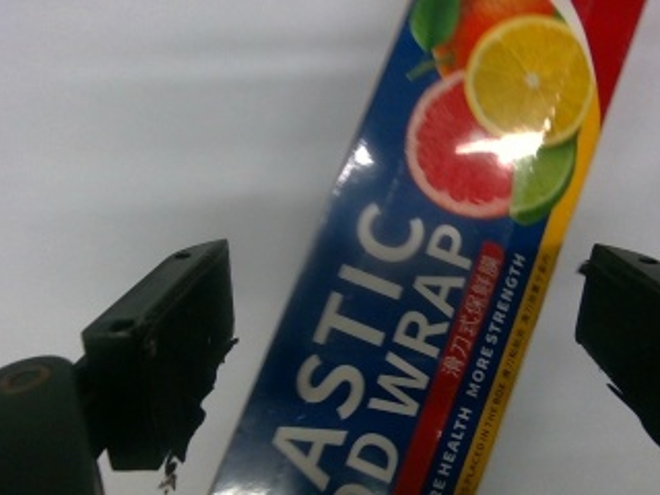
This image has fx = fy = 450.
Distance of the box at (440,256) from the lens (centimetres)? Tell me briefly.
The box at (440,256) is at a depth of 9.5 cm.

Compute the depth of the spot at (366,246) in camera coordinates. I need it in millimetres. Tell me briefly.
The z-distance from the camera to the spot at (366,246) is 97 mm.

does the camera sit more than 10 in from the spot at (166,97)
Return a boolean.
False

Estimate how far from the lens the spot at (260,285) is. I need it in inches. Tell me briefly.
Looking through the camera, the spot at (260,285) is about 6.0 in away.

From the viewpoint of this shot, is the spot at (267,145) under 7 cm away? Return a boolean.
False

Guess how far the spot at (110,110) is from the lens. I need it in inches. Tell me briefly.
Relative to the camera, the spot at (110,110) sits at a depth of 6.4 in.

